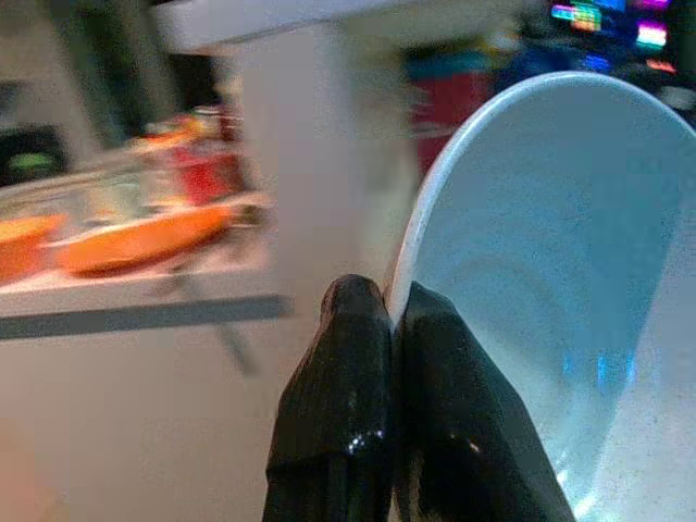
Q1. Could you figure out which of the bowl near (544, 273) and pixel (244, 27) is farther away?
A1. pixel (244, 27)

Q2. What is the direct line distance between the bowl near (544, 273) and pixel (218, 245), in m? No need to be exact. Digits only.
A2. 0.45

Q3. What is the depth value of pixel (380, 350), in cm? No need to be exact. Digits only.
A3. 7

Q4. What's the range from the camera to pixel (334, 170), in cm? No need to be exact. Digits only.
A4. 38

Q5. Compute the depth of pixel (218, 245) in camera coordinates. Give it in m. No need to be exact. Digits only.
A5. 0.53

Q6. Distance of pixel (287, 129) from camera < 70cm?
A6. yes

